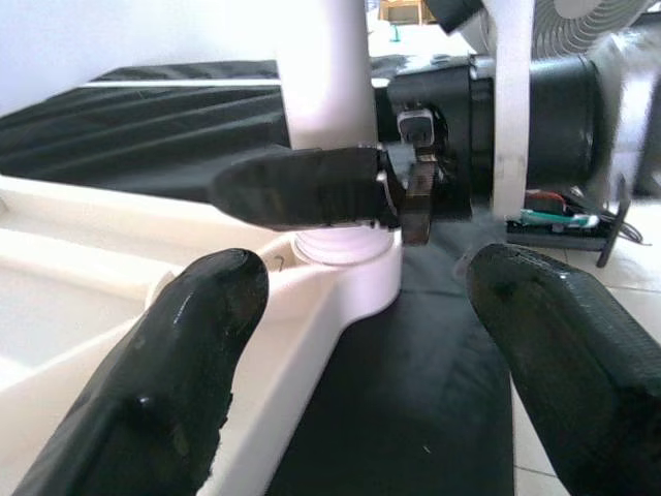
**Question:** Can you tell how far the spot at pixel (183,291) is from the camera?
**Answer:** 6.8 cm

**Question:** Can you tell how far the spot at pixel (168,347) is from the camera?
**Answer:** 6.2 cm

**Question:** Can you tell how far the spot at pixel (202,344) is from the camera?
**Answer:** 6.7 cm

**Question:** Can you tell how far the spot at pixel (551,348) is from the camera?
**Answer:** 6.6 cm

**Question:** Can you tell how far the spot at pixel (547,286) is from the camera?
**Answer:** 7.1 cm

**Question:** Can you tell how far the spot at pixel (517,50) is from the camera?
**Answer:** 11.5 cm

